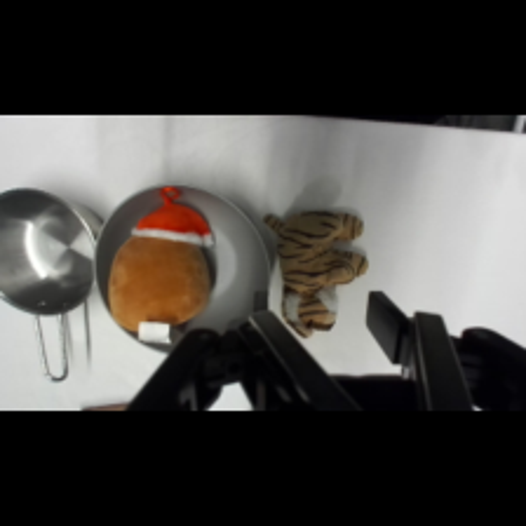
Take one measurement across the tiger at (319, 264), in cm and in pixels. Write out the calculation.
Actual size ~ 12.4 cm
Edge pixels: (313, 211), (327, 330)
Apparent size = sqrt((327 - 313)**2 + (330 - 211)**2) = 120 px
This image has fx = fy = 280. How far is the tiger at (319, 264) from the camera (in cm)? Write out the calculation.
Distance = focal length * actual size / apparent size = 280 * 12.4 / 120 = 28.9 cm
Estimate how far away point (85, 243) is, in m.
0.34
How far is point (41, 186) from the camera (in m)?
0.33
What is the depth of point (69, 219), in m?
0.33
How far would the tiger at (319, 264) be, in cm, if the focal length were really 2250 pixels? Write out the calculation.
Distance = focal length * actual size / apparent size = 2250 * 12.4 / 120 = 232.5 cm
